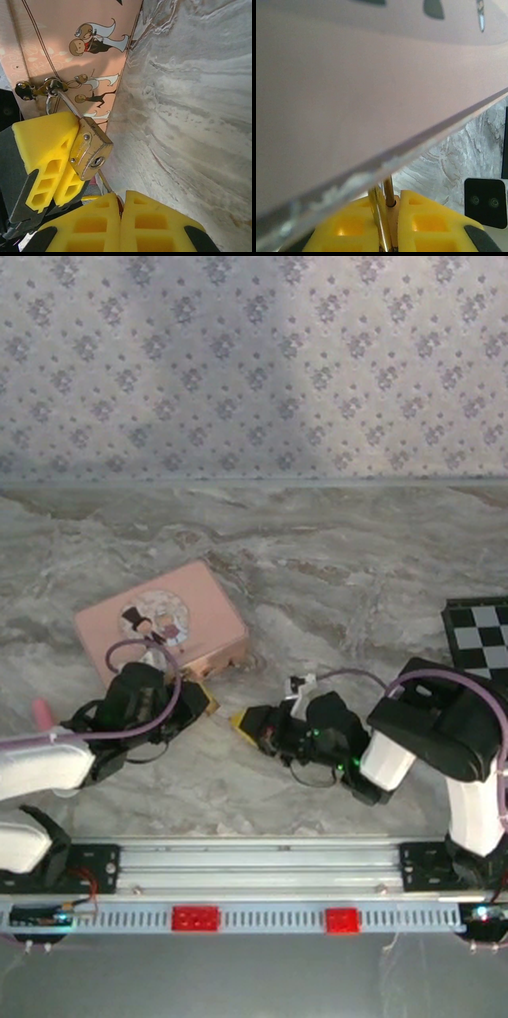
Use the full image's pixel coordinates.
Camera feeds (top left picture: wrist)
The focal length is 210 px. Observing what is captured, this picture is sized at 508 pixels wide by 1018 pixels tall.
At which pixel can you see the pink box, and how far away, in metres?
(68, 37), 0.116 metres

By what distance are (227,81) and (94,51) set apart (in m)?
0.090

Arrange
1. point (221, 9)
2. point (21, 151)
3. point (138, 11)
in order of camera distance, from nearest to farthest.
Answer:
point (221, 9)
point (21, 151)
point (138, 11)

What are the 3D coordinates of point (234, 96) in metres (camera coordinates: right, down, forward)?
(0.035, -0.009, 0.067)

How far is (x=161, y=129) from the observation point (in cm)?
11.8

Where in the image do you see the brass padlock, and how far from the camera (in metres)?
(90, 149), 0.107 metres

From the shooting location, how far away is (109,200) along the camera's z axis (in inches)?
3.24

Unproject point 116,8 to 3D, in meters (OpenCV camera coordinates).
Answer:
(-0.006, -0.067, 0.115)

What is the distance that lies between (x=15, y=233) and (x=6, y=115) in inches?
3.53

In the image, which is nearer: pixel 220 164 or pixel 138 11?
pixel 220 164

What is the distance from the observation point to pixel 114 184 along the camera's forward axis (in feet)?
0.830

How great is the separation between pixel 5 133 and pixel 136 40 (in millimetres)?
97

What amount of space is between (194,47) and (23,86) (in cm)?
10.3

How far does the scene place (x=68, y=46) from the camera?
0.122 metres

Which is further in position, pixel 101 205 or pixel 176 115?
pixel 176 115

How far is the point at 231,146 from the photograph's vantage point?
0.233ft

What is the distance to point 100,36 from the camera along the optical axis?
0.412 feet

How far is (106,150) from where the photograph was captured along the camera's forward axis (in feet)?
0.354

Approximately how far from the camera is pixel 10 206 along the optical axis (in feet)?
0.313
